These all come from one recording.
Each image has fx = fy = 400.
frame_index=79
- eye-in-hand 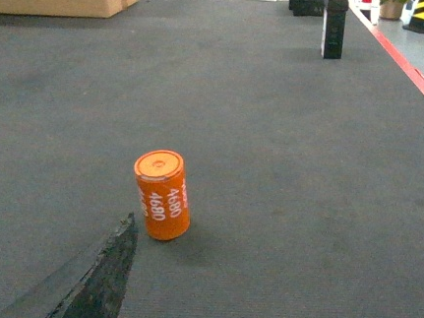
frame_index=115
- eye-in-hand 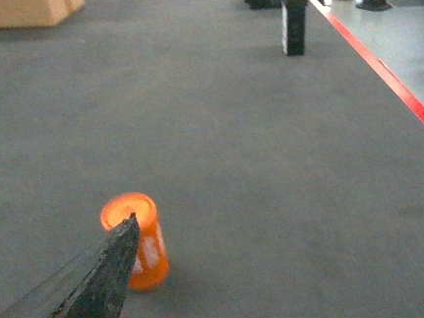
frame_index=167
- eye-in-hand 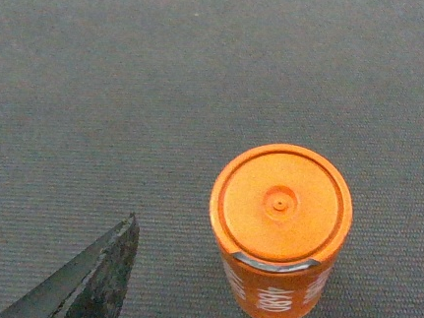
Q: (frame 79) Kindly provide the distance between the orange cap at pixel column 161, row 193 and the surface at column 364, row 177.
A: 264 mm
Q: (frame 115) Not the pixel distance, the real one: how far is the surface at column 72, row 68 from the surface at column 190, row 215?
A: 552 mm
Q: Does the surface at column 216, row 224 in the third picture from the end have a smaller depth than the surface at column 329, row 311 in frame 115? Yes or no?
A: no
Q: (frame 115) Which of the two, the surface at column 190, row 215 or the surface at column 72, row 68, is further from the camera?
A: the surface at column 72, row 68
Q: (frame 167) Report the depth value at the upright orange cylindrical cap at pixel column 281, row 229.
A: 117 mm
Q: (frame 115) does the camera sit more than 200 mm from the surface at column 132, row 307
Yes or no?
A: yes
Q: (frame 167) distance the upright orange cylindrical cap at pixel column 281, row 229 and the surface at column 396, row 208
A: 118 mm
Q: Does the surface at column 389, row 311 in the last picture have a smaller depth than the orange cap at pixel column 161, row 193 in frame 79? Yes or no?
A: yes
